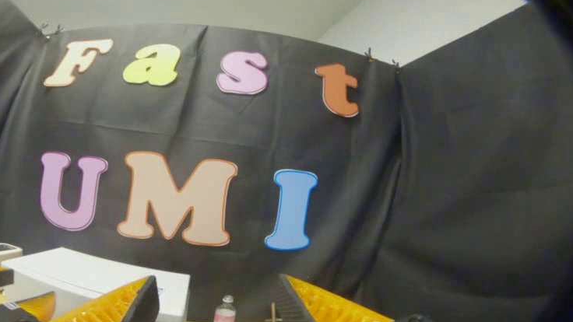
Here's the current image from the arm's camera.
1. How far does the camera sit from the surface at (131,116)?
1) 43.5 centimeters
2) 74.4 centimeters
2) 74.4 centimeters
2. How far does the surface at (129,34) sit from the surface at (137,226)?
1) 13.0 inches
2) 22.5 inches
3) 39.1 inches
3) 39.1 inches
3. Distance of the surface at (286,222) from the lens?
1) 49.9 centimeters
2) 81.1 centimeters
2) 81.1 centimeters
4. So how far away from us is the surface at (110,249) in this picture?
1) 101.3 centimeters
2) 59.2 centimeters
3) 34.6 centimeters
2) 59.2 centimeters
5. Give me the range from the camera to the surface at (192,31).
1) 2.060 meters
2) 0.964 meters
2) 0.964 meters
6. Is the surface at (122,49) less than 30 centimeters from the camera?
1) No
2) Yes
1) No
